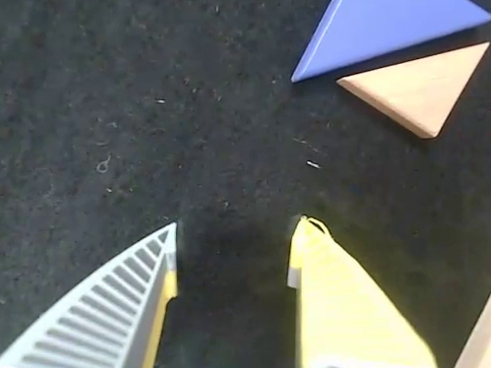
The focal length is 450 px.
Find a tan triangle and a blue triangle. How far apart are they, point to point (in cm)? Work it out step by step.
Tan triangle: at (418, 87), depth ≈ 13.9 cm
Blue triangle: at (389, 8), depth ≈ 13.8 cm
Gap across the image ≈ 2.6 cm
Depth gap = 13.9 − 13.8 = 0.1 cm
Distance = √(gap across the image² + depth gap²) = √(2.6² + 0.1²) = 2.6 cm
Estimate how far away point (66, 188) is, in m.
0.137
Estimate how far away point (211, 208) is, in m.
0.142
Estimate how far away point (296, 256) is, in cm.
12.0
